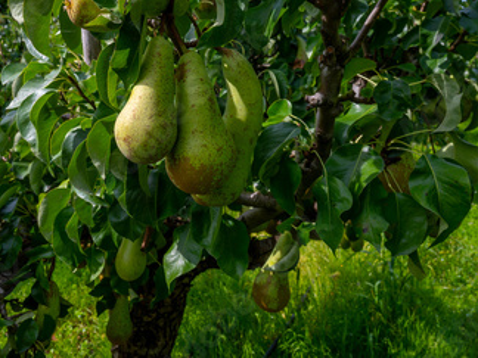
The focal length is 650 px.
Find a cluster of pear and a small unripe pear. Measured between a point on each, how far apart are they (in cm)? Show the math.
Cluster of pear: at (194, 123), depth ≈ 50.6 cm
Small unripe pear: at (199, 133), depth ≈ 50.1 cm
Gap in the image plane ≈ 0.9 cm
Depth gap = 50.6 - 50.1 = 0.5 cm
Distance = √(gap in the image plane² + depth gap²) = √(0.9² + 0.5²) = 1.0 cm
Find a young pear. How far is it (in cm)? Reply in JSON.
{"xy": [238, 125], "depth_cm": 55.3}
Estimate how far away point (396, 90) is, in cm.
75.9
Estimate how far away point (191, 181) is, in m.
0.503
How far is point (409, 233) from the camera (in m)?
0.647
